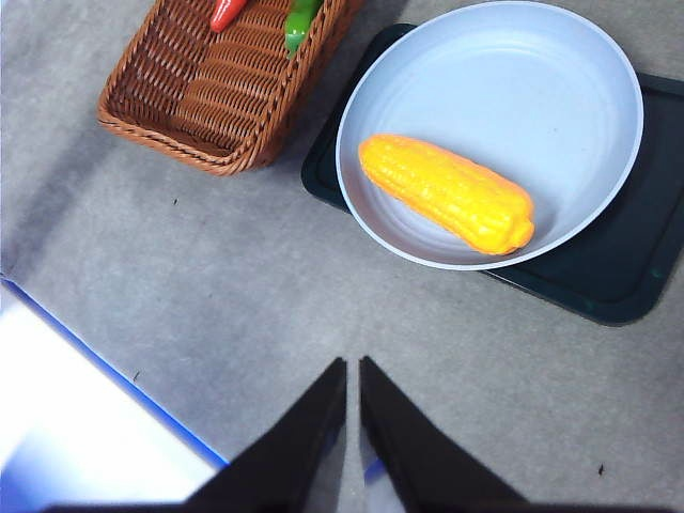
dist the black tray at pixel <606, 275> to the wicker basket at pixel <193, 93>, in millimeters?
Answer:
around 396mm
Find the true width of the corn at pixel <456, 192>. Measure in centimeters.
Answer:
around 4.4cm
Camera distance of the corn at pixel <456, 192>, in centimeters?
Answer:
around 29.3cm
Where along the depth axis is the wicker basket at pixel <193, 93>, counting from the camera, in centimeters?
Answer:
around 47.5cm
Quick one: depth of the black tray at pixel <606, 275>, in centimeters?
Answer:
around 29.1cm
